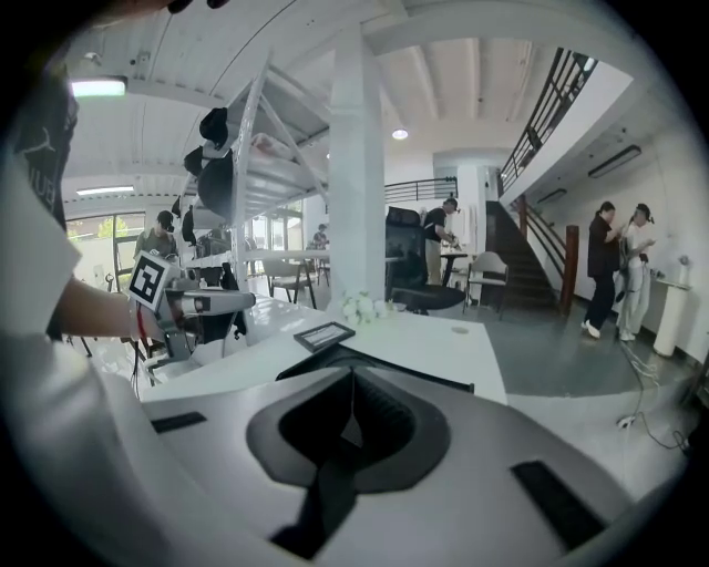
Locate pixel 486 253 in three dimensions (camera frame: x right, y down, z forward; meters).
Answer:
(1.735, -0.420, 1.891)

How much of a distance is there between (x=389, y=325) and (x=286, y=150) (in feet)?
2.767

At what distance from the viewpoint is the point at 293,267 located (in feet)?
4.970

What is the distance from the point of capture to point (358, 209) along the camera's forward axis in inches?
28.38

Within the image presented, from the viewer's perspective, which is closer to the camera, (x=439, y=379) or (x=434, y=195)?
(x=439, y=379)

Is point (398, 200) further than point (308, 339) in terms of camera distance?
Yes

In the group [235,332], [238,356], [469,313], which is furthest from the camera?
[469,313]

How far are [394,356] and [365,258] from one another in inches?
18.35

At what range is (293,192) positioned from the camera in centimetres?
99.9

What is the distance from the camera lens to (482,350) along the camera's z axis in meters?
0.380

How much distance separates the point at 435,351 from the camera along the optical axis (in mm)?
403

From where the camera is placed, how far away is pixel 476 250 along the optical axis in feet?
6.739

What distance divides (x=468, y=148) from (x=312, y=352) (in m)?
6.804

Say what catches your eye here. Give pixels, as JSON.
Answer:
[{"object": "staircase", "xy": [525, 264]}]

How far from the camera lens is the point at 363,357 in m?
0.274

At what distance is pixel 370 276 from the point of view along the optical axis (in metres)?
0.811

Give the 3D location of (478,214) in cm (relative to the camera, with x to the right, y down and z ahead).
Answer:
(167.6, -97.7, 192.5)

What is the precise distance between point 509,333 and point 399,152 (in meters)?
6.109
